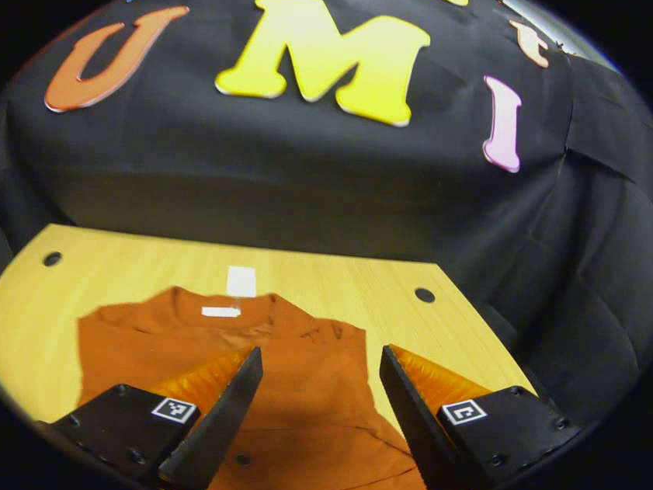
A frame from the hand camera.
Q: How far back from the lens is point 325,363 in millimetres?
A: About 272 mm
Q: how far is point 123,262 from point 235,240 in real life
(in millimetres)
A: About 231 mm
Q: How far does point 235,240 lie from the point of view of this shot in millimetres?
A: About 465 mm
